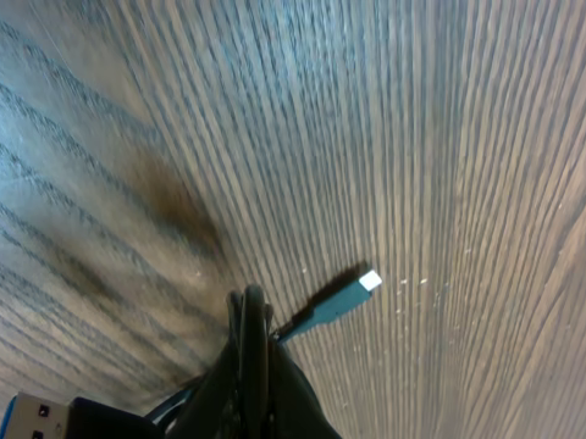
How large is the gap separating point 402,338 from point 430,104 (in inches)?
4.94

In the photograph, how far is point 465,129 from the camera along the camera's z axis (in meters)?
0.14

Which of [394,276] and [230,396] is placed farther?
[394,276]

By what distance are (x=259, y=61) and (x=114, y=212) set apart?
0.06 meters

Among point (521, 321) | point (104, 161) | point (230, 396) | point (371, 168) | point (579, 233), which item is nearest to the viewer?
point (230, 396)

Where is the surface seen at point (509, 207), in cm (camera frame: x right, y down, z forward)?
(8.9, -0.5, 17.1)

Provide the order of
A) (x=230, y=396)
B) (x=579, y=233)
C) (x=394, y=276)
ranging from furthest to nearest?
(x=579, y=233) > (x=394, y=276) > (x=230, y=396)

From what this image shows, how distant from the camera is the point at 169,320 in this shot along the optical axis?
148mm

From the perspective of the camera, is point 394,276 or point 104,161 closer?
point 104,161

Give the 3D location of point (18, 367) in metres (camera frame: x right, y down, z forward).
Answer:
(-0.102, 0.056, 0.139)

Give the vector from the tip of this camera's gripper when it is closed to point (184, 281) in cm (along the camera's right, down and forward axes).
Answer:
(-3.0, -1.2, 4.5)

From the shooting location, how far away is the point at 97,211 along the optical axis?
0.11 m

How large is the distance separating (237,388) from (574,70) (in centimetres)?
14.7

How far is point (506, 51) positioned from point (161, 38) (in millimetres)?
102

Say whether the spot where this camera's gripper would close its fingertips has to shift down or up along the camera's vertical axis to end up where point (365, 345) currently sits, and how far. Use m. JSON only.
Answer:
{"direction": "down", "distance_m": 0.029}

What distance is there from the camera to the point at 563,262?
0.21 m

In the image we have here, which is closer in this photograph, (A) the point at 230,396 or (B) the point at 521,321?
(A) the point at 230,396

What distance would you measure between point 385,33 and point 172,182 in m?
0.07

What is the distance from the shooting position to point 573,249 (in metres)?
0.20

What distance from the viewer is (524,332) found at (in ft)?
0.80

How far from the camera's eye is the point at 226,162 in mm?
117

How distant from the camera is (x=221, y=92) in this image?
4.12 inches

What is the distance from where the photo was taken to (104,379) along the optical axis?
6.19 inches

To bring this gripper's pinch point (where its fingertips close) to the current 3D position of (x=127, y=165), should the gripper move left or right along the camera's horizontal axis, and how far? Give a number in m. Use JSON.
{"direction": "left", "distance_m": 0.037}

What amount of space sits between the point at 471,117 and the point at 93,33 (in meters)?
0.12

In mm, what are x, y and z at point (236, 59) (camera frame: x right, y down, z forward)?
(-15, -41, 101)

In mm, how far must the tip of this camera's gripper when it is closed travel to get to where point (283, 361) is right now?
18
